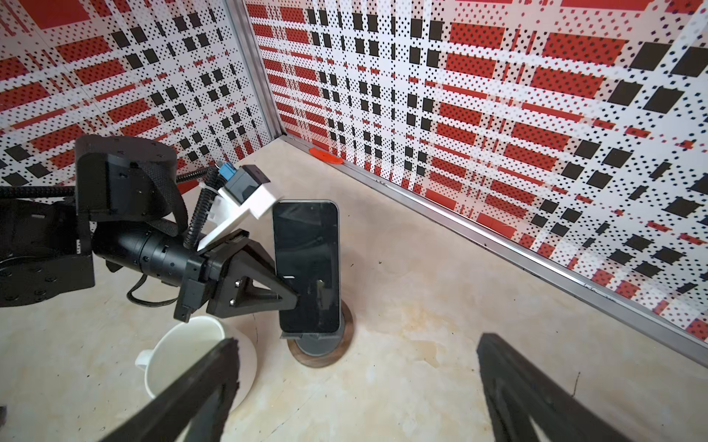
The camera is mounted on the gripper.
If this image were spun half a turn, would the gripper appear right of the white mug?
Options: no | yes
no
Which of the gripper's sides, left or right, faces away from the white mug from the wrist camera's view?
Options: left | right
right
